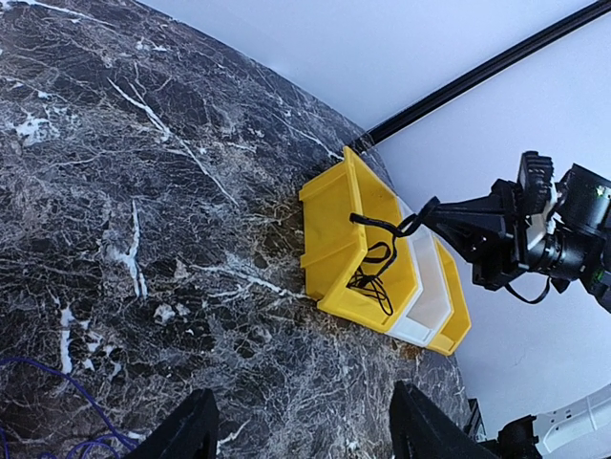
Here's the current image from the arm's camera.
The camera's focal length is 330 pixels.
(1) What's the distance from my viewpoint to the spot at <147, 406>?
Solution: 16.2 cm
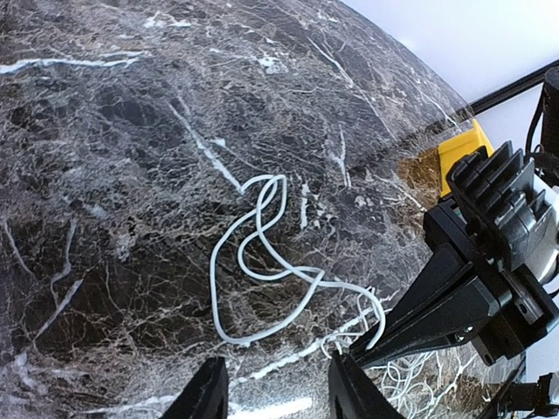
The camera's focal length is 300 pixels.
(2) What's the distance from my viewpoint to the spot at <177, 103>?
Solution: 20.0 cm
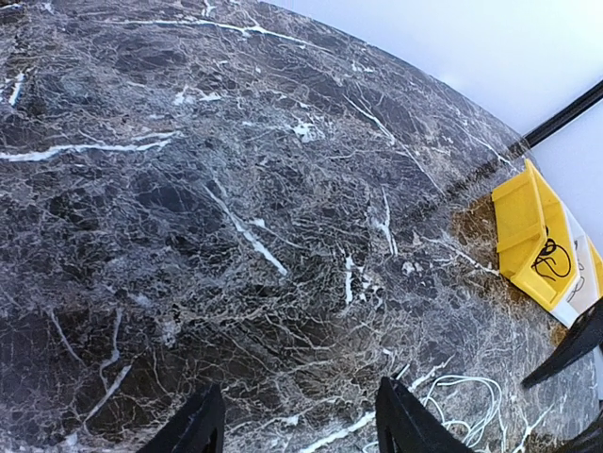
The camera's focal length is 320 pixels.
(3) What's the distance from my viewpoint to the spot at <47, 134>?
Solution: 18.4 cm
